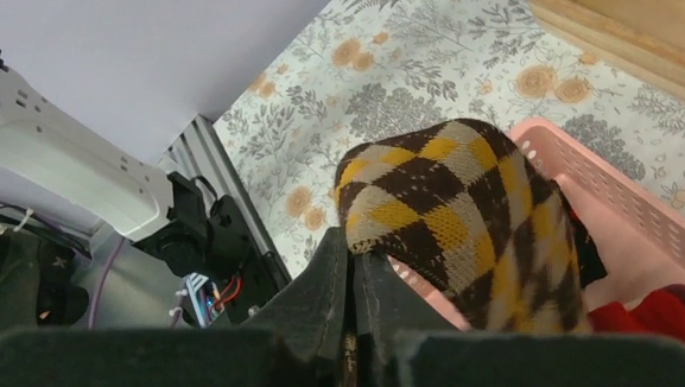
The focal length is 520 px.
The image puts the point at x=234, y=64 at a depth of 82.5 centimetres.
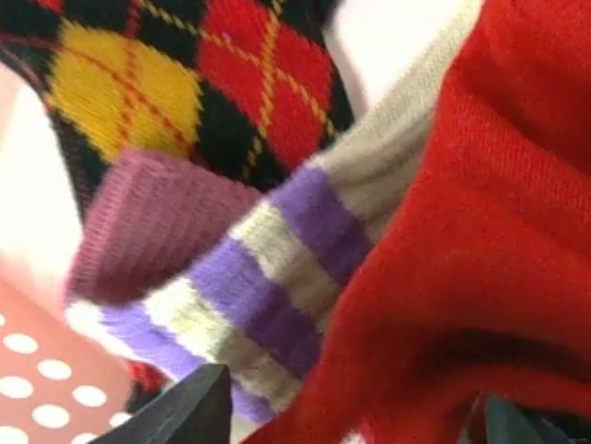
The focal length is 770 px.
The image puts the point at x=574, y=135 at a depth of 12.1 centimetres.
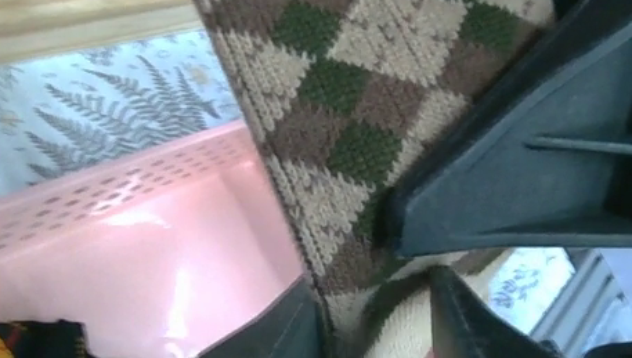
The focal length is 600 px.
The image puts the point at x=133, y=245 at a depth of 38.6 centimetres.
